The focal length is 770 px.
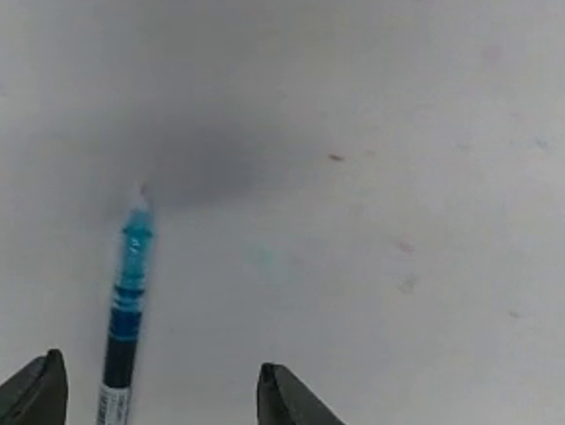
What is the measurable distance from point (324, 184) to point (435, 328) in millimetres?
75

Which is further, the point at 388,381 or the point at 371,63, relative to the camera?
the point at 388,381

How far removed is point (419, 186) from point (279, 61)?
2.54 inches

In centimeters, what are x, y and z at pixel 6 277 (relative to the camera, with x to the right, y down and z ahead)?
(-7.9, 1.9, 21.2)

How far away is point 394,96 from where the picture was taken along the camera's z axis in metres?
0.24

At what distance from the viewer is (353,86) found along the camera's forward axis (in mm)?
231

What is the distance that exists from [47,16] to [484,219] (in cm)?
15.6

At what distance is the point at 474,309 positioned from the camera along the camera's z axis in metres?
0.28

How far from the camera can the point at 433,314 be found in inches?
10.77

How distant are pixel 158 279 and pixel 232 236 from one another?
2.6 cm

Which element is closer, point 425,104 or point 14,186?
point 14,186

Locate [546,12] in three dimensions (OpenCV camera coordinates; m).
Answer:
(0.079, -0.060, 0.247)

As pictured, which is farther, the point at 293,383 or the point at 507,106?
the point at 507,106

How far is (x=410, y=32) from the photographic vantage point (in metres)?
0.23

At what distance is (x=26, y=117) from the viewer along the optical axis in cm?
19.9

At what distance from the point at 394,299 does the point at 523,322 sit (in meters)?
0.06

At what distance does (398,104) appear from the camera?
0.24 meters

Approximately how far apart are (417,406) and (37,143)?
6.73 inches

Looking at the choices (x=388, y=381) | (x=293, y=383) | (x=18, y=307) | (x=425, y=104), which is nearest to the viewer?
(x=293, y=383)

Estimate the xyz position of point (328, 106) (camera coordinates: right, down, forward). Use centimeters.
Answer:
(1.3, -3.1, 23.0)

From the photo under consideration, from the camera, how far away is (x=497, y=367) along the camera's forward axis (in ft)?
0.97

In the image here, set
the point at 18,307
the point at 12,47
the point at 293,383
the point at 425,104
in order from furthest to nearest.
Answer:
the point at 425,104 → the point at 18,307 → the point at 12,47 → the point at 293,383

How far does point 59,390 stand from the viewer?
13.5 centimetres
